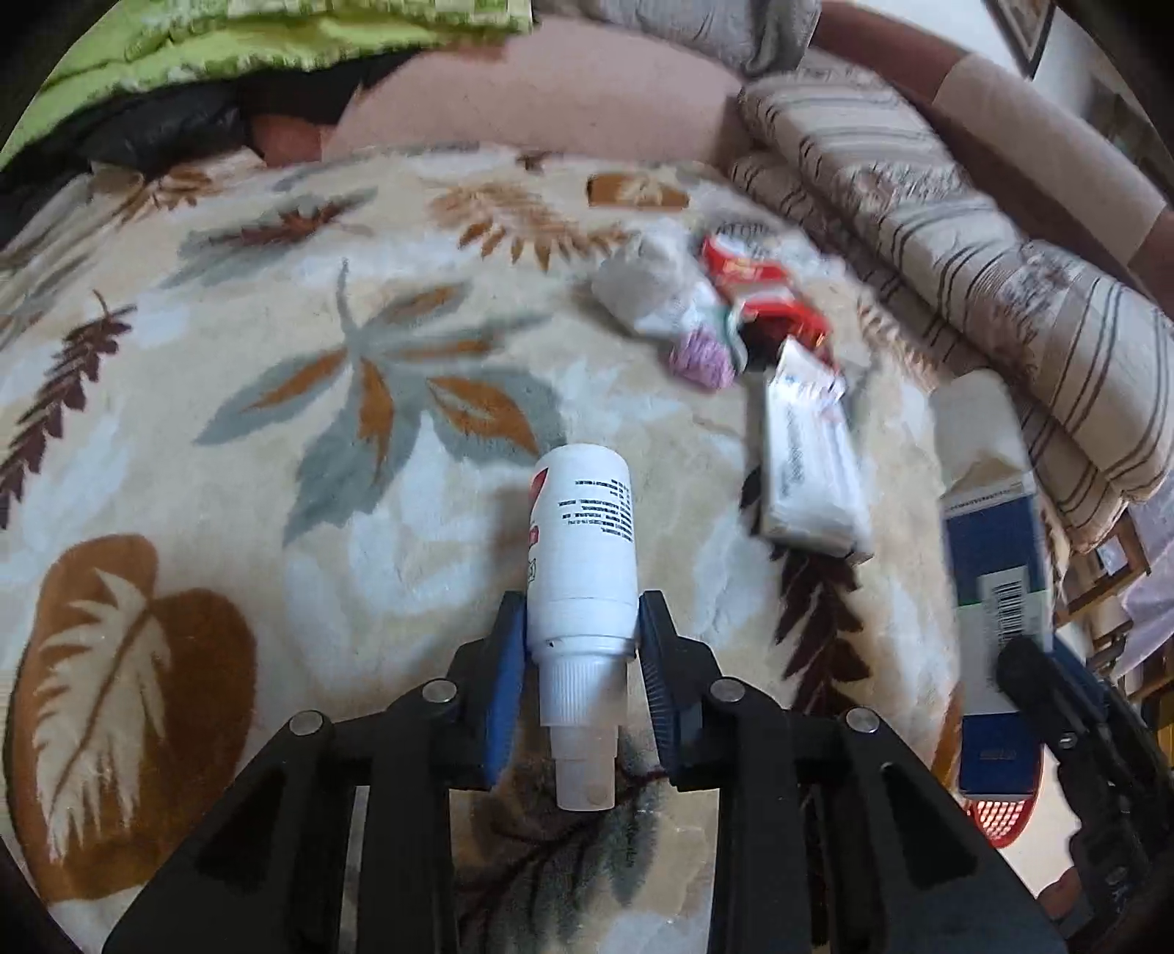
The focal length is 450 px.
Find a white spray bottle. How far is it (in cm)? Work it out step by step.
Pixel: (582, 528)
Edges: (527, 627), (635, 627)
Span in the image = 635 - 527 = 108 px
Physical span ≈ 2.6 cm
Distance = focal length × physical span / span in the image = 450 × 2.6 / 108 = 10.8 cm
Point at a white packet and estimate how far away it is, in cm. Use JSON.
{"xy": [806, 470], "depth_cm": 18.4}
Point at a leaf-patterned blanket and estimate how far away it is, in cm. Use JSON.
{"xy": [220, 412], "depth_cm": 13.6}
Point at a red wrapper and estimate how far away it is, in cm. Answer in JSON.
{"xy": [756, 283], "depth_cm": 24.1}
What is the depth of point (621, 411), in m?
0.195
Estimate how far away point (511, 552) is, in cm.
14.2
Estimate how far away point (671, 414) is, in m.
0.203
